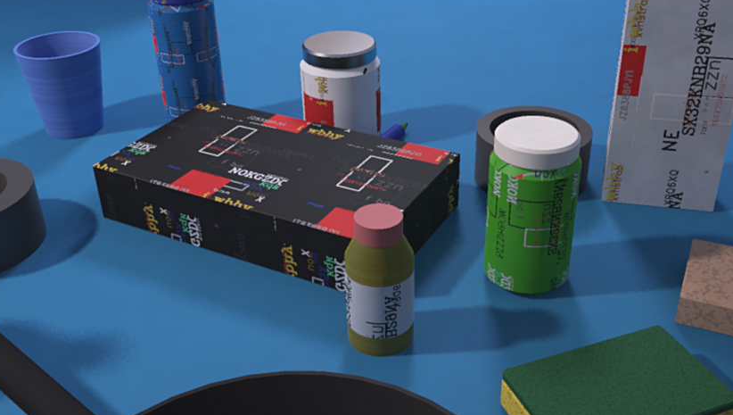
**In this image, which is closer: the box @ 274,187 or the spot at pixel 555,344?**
The spot at pixel 555,344, by the look of it.

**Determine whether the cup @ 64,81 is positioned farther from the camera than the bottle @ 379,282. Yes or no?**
Yes

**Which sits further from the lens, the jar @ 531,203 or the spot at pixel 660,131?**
The spot at pixel 660,131, by depth.

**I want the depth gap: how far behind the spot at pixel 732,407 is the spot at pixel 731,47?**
15.1 cm more distance.

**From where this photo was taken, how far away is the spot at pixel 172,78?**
Roughly 77.3 cm.

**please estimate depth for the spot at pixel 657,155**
I'd estimate 66.2 cm.

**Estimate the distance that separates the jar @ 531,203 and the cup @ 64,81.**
Approximately 47.9 cm.

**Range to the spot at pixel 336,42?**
It's roughly 76.0 cm from the lens.

